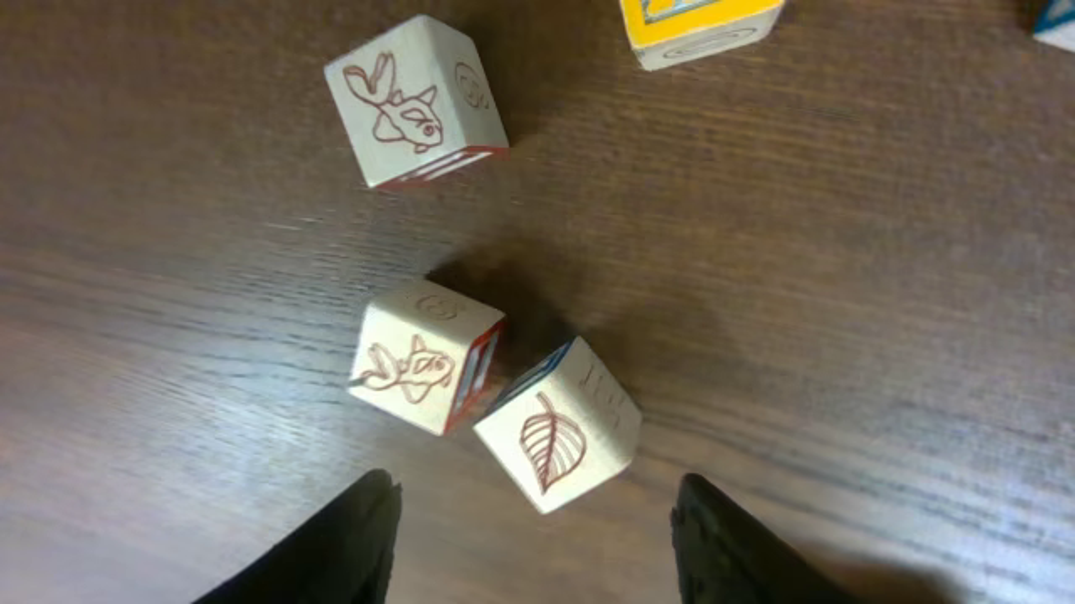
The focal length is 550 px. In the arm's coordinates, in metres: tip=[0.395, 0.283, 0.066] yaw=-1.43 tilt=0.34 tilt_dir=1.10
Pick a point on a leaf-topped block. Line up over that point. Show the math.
Leaf-topped block: at (558, 426)
Spot straight below the gripper: (582, 401)
Error right in the picture ≈ -0.005 m
Error up in the picture ≈ -0.006 m
Picture right, in the arm's axes = (cos(yaw), sin(yaw)) = (cos(-1.43), sin(-1.43)) = (0.140, -0.990)
Picture up, in the arm's axes = (-sin(yaw), cos(yaw)) = (0.990, 0.140)
Move = error right · picture right + error up · picture up = -0.005 · (0.140, -0.990) + (-0.006) · (0.990, 0.140) = (-0.007, 0.004) m
New position = tip + move = (0.395, 0.283) + (-0.007, 0.004) = (0.388, 0.287) m
Length of the move = √((-0.007)² + 0.004²) = 0.008 m
Lined up before the move (within 0.02 m)? 0.008 < 0.02, so yes
